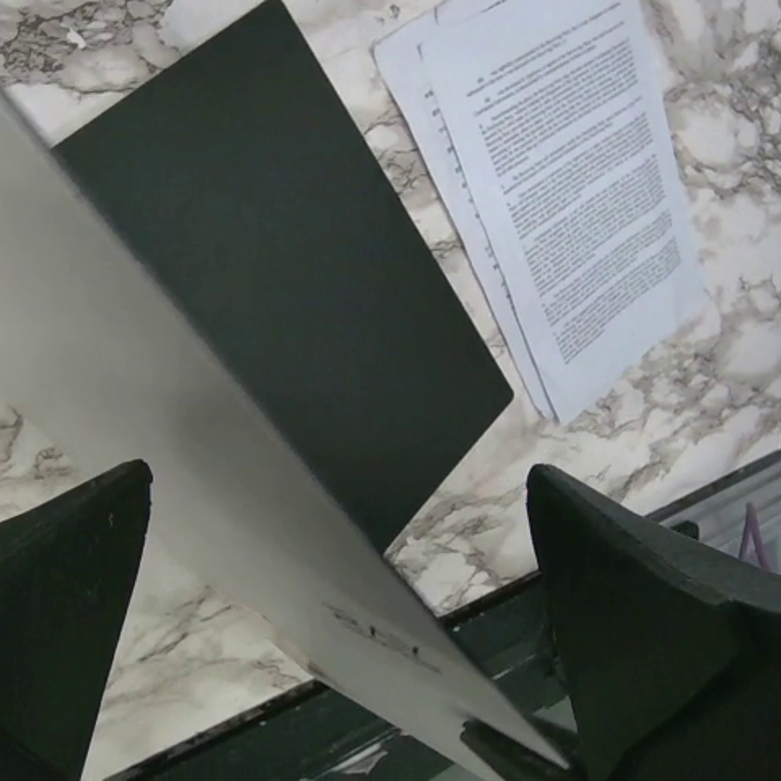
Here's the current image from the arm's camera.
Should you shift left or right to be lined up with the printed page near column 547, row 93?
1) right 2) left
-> 1) right
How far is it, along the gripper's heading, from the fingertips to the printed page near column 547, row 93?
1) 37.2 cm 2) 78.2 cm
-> 1) 37.2 cm
